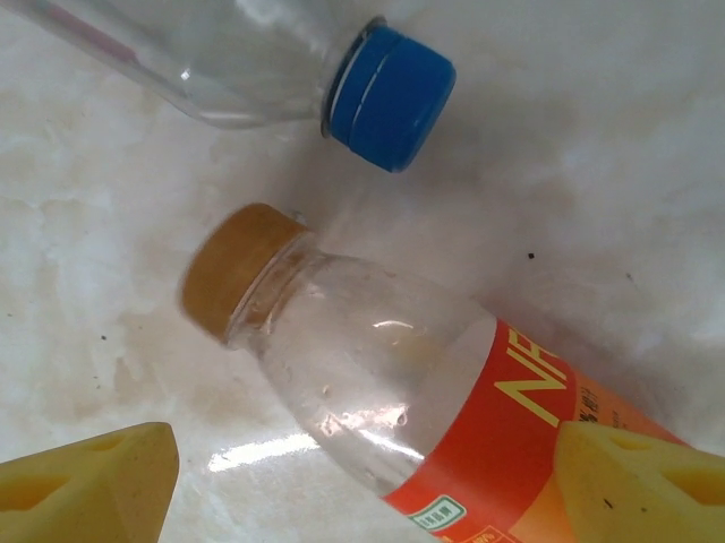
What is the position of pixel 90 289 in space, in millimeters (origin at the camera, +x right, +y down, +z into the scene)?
(-102, 5, 166)

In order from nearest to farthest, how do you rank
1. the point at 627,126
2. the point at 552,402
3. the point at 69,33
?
the point at 552,402 < the point at 627,126 < the point at 69,33

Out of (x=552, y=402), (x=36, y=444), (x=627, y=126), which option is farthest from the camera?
(x=36, y=444)

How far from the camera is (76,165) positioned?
15.7cm

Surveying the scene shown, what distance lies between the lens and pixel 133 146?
0.500 feet

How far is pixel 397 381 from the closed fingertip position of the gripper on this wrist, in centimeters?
1.8

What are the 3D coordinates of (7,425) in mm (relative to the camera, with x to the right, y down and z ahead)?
(-148, 63, 184)

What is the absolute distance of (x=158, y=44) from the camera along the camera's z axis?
5.70 inches

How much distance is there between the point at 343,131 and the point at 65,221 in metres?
0.119

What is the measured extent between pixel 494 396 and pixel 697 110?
0.102 metres

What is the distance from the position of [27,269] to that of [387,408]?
15.3cm

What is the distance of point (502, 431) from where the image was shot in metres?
0.093

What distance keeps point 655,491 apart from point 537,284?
0.082 meters

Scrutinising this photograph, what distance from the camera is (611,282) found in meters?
0.136

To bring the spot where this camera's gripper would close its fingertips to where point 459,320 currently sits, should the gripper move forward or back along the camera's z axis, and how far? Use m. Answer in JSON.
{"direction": "forward", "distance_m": 0.018}

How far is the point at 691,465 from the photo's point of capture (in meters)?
0.071

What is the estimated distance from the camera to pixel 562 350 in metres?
0.142

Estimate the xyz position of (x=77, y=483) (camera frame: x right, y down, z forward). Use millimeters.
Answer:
(-43, 31, 66)

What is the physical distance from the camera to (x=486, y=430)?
93 mm

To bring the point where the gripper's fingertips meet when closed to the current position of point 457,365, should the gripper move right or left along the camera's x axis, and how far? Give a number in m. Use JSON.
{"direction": "right", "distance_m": 0.021}

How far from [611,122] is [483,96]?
38 mm

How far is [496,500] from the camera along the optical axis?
9.1 centimetres

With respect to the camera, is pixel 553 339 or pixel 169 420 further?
pixel 169 420

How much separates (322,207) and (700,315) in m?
0.121

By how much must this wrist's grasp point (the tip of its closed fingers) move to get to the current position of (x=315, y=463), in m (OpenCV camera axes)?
(-0.018, 0.033, 0.070)

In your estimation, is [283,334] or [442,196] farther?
[442,196]

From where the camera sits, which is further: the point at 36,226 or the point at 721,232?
the point at 36,226
